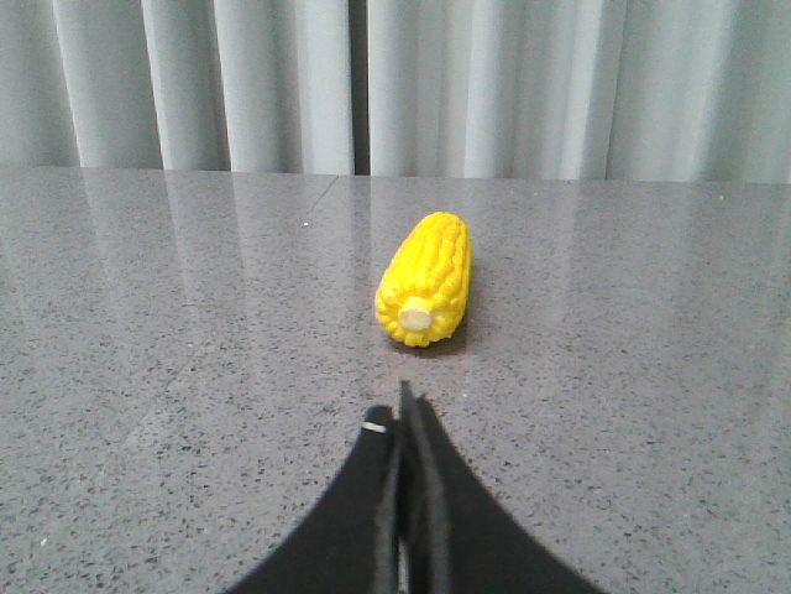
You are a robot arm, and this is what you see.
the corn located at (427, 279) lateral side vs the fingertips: Right.
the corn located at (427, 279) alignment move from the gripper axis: 1 centimetre to the right, 4 centimetres down.
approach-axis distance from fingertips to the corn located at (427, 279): 21 centimetres.
